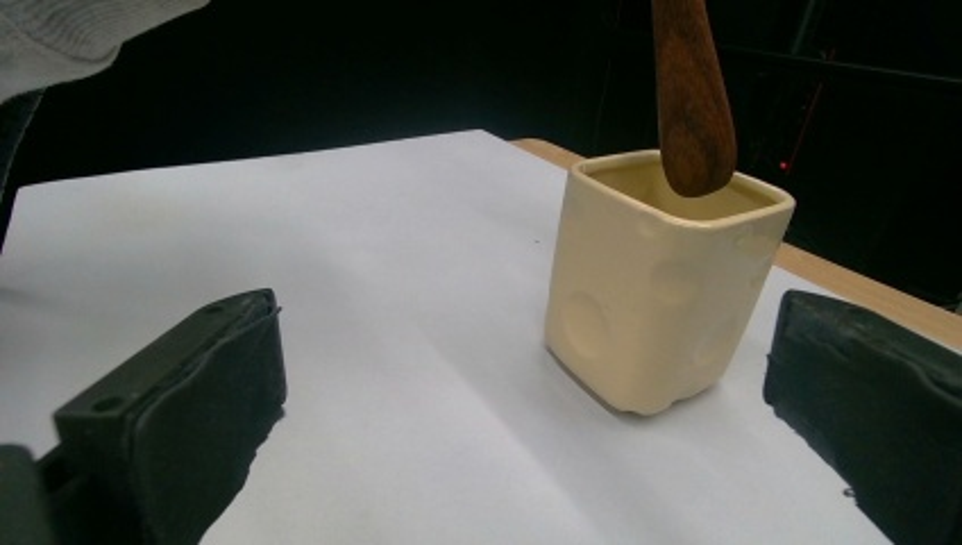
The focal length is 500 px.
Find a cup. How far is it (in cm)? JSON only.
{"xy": [663, 255], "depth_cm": 19.4}
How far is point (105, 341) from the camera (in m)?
0.273
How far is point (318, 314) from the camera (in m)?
0.305
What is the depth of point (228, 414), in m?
0.071
